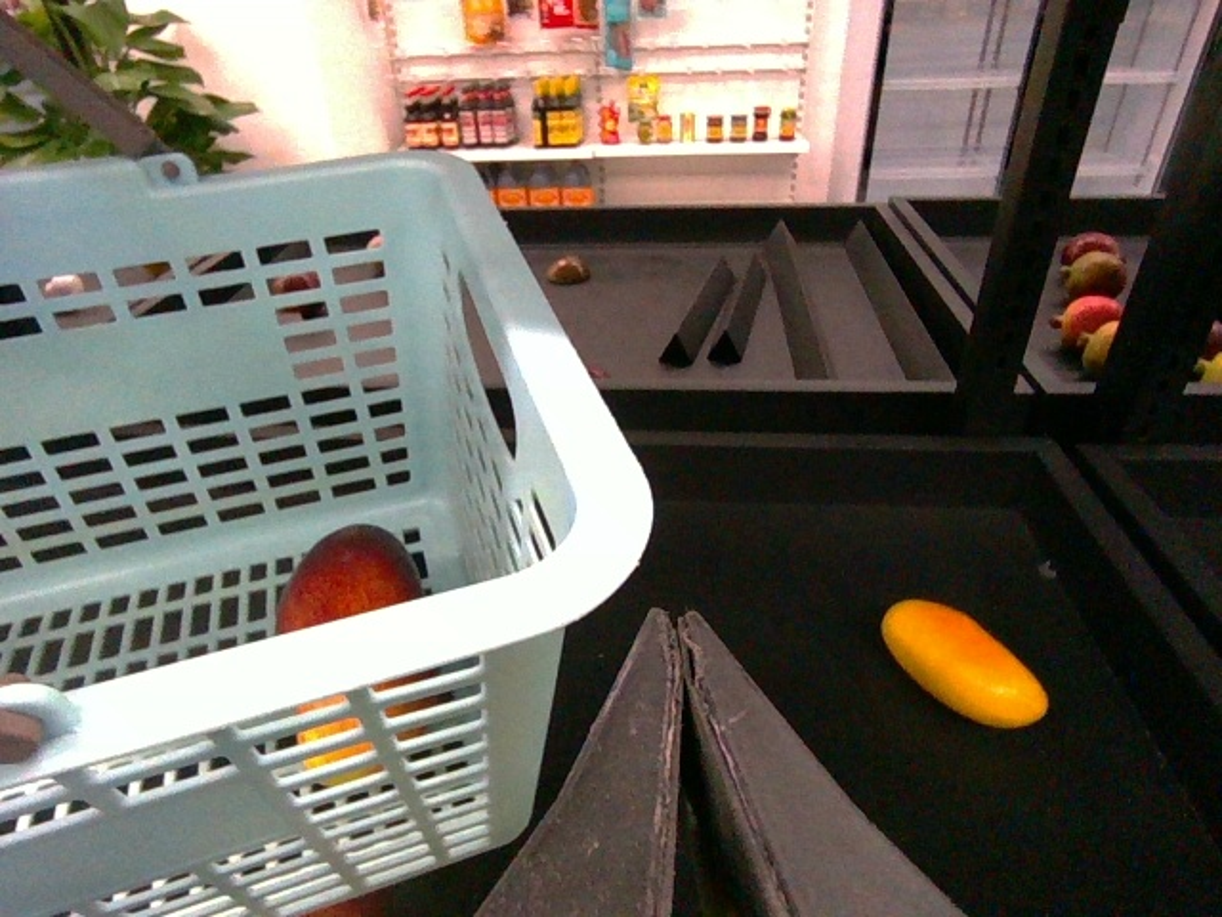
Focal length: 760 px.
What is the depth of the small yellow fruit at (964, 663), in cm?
59.3
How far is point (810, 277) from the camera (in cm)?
131.0
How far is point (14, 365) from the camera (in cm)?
34.1
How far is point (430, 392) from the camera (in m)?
0.408
